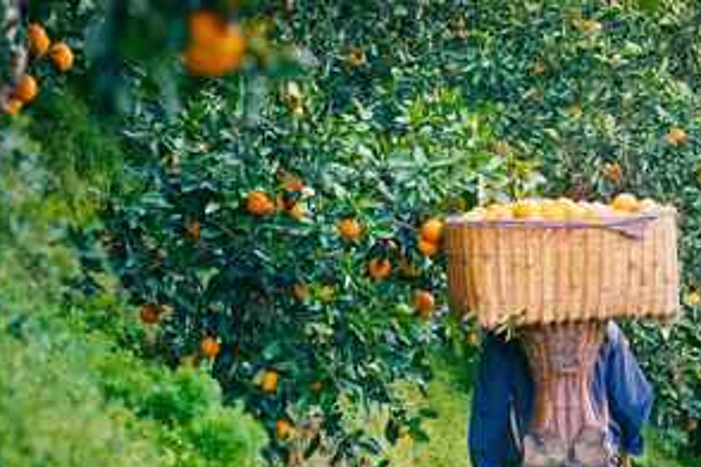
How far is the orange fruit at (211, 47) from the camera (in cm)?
579.3
